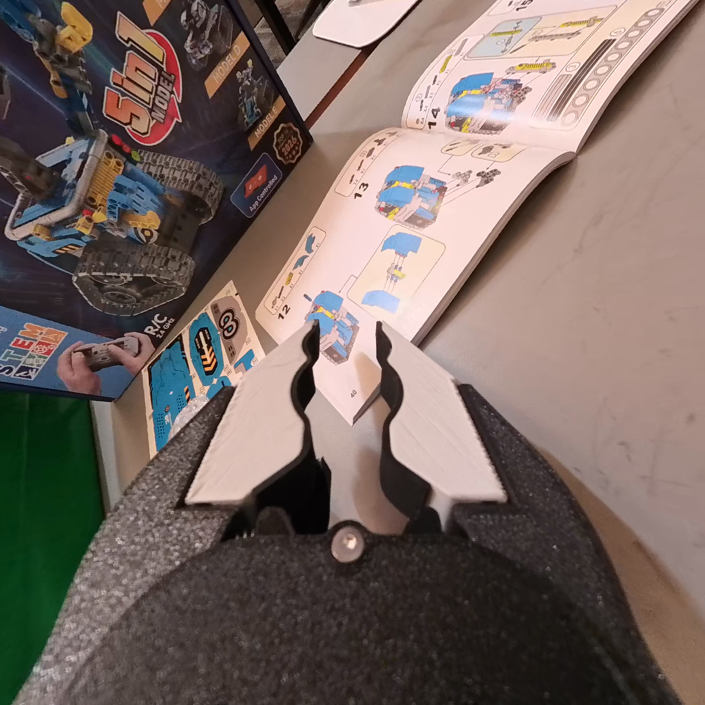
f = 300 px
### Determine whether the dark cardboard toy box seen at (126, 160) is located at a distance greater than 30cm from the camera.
no

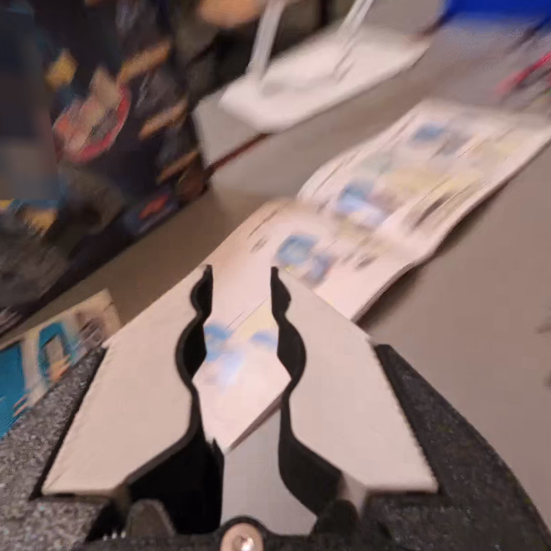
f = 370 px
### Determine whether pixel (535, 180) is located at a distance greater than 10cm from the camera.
yes

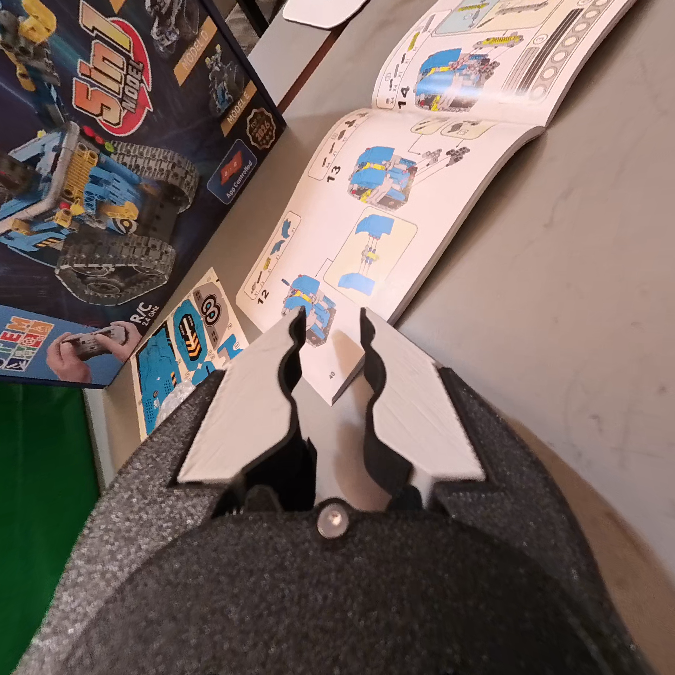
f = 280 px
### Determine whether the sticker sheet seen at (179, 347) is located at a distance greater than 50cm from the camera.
no

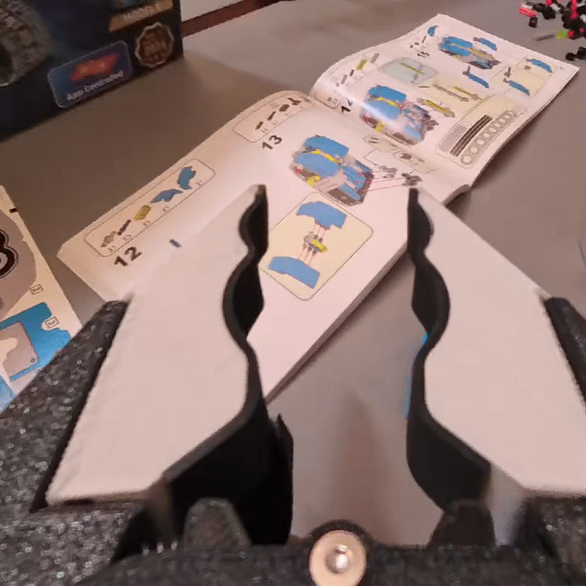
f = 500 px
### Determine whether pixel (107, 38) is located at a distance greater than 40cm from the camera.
no

